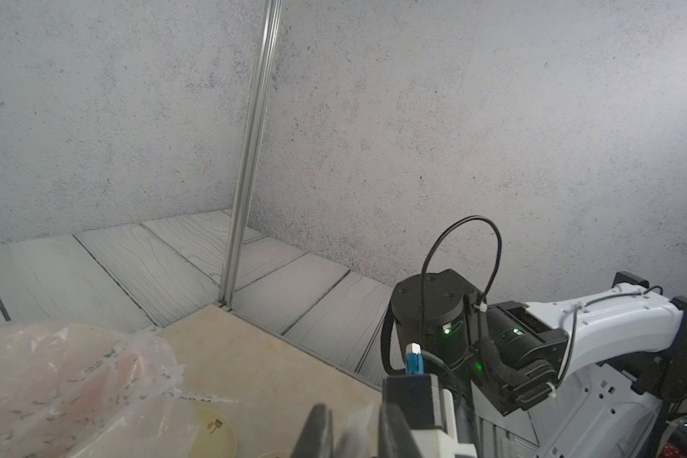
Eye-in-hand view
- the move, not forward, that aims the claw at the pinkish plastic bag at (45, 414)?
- Shift it 30cm to the left and 22cm down.
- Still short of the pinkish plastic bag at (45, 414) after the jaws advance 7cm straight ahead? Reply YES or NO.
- YES
